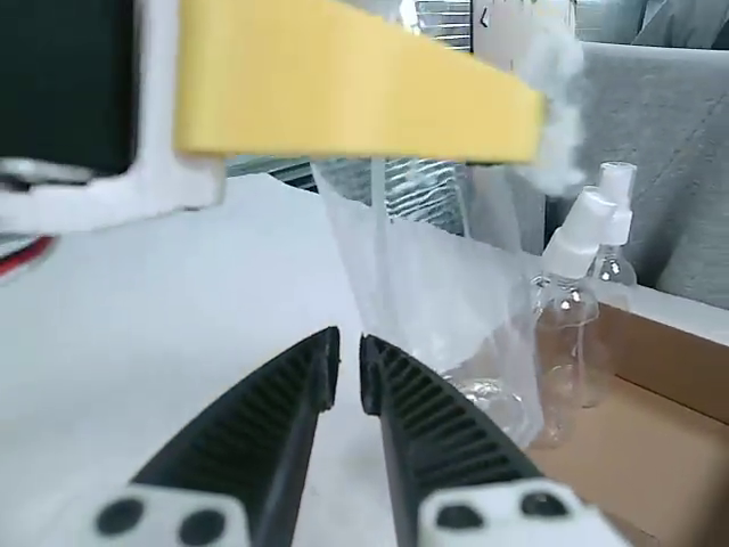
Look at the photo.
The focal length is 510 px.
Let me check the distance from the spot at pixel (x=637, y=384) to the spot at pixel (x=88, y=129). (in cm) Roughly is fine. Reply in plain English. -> It's about 37 cm.
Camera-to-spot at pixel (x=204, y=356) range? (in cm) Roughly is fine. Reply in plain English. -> Looks like 40 cm.
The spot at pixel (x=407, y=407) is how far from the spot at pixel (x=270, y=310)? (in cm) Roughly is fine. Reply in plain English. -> approx 37 cm
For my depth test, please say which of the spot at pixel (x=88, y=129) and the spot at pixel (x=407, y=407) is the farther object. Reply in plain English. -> The farther one is the spot at pixel (x=407, y=407).
